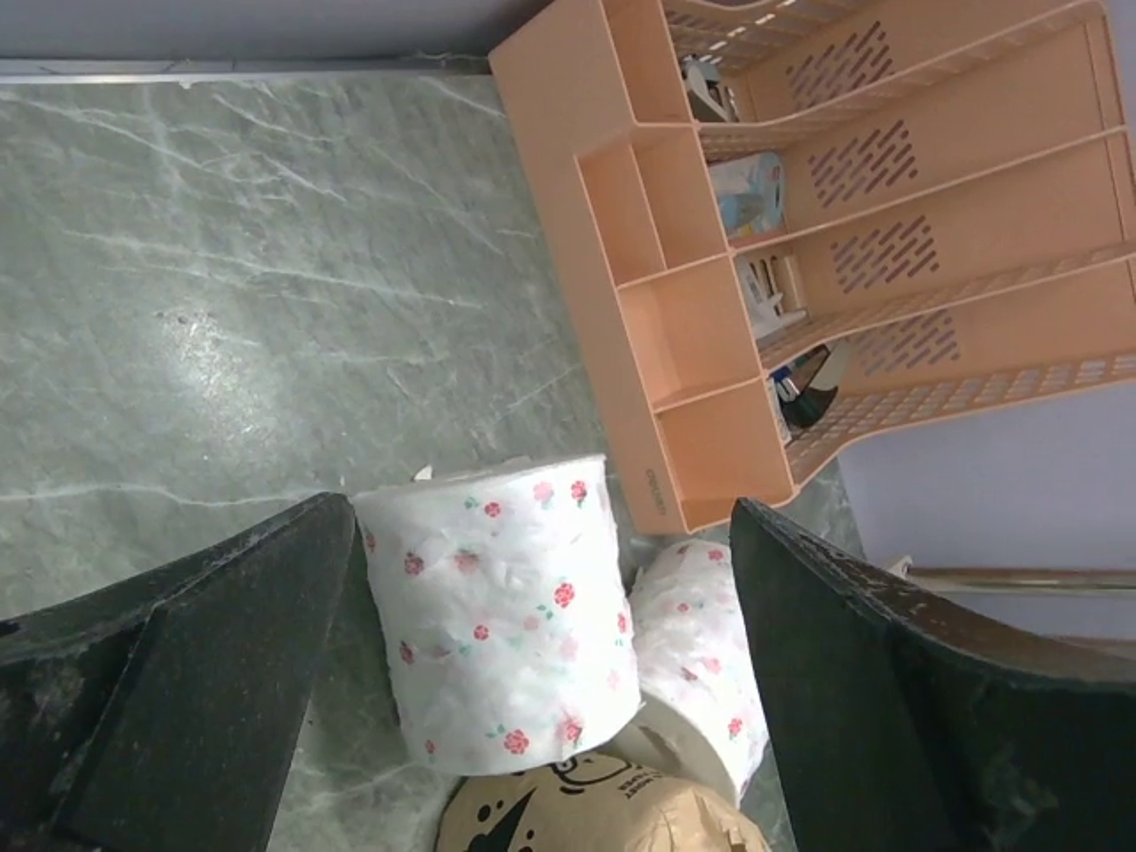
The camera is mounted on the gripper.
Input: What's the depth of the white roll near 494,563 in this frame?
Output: 26.7 centimeters
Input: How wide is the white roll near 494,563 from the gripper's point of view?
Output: 10.1 centimeters
